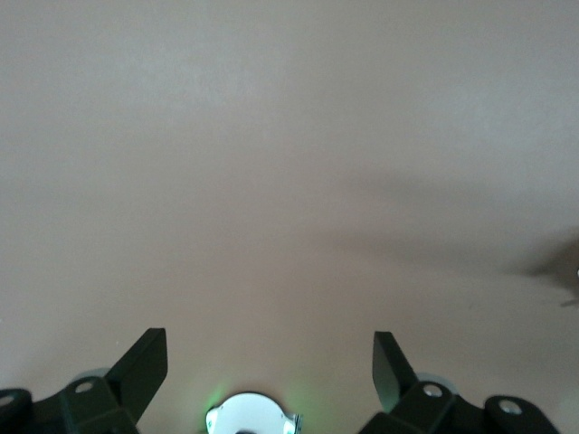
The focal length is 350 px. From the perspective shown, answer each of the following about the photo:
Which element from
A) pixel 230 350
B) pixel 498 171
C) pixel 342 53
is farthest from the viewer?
pixel 230 350

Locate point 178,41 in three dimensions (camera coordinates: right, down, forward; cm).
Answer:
(-17.4, -27.7, 53.5)

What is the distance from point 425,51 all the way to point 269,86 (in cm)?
24.2

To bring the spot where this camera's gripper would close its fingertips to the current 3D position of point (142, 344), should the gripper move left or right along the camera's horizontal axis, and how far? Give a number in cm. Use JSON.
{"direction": "left", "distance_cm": 4.7}

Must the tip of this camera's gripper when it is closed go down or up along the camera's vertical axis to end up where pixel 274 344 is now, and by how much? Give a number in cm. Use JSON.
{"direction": "down", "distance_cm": 17.6}

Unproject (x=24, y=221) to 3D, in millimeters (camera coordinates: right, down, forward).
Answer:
(-483, 0, 628)

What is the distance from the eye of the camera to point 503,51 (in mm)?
518

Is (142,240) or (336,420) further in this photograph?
(336,420)

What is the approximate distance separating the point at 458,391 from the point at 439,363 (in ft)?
0.246

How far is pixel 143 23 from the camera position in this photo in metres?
0.531

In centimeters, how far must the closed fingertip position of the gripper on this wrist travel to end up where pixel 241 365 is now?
57.8

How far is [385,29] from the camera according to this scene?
1.699 ft

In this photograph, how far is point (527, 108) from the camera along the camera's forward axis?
0.538 metres

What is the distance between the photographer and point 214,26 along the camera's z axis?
0.527m

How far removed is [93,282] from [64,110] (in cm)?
30.9

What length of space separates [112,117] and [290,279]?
1.335 feet

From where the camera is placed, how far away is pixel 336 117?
555 mm

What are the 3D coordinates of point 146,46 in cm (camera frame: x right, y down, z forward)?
(-22.6, -27.1, 53.9)

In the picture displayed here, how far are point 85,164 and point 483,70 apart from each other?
2.163 feet

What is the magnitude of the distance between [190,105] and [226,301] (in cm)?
35.0

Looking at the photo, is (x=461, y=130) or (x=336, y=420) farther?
(x=336, y=420)

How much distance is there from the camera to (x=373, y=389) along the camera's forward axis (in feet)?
2.263

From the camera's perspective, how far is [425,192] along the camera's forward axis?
1.903 ft

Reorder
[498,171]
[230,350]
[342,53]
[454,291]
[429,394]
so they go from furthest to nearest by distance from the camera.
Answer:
[230,350]
[454,291]
[498,171]
[342,53]
[429,394]

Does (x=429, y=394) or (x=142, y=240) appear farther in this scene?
(x=142, y=240)

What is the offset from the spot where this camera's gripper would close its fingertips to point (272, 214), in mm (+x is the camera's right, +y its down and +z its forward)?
(-23, -73, 438)

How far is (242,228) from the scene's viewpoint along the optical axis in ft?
2.007
